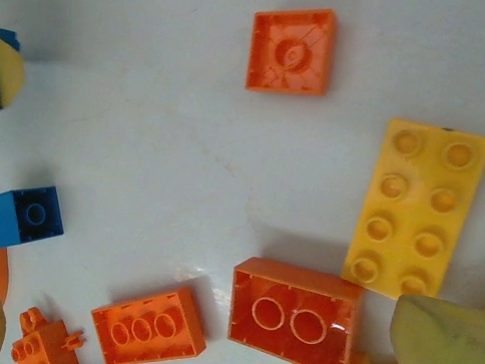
- Can you tell me whether the orange square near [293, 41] or the blue brick near [15, 217] is closer to the gripper's fingertips?
- The orange square.
- Is the orange square down or up from the yellow brick near [429, 168], going by the image?
- Up.
- The orange square doesn't move. Which way, right or left, does the yellow brick near [429, 168] need to travel in the image to reach it?
- Left.
- To end up at the yellow brick near [429, 168], does the blue brick near [15, 217] have to move farther from the camera or closer to it?
- Closer.
